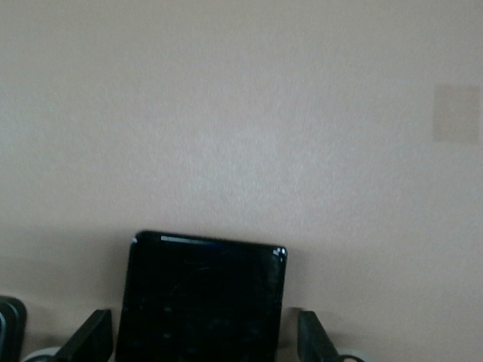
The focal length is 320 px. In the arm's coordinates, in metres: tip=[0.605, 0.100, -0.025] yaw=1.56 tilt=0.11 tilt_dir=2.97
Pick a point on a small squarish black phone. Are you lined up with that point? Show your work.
Small squarish black phone: at (202, 309)
Going straight down, the gripper lands at: (205, 317)
Offset right in the image ≈ 0.000 m
Offset up in the image ≈ 0.013 m
Image right, in the arm's axes = (cos(yaw), sin(yaw)) = (cos(1.56), sin(1.56)) = (0.011, 1.000)
Image up, in the arm's axes = (-sin(yaw), cos(yaw)) = (-1.000, 0.011)
Move = offset right × image right + offset up × image up = 0.000 × (0.011, 1.000) + 0.013 × (-1.000, 0.011) = (-0.013, 0.000) m
Goal = tip + move = (0.605, 0.100) + (-0.013, 0.000) = (0.592, 0.100) m
Distance to move = √((-0.013)² + 0.000²) = 0.013 m
Lined up (within 0.02 m)? 0.013 < 0.02, so yes
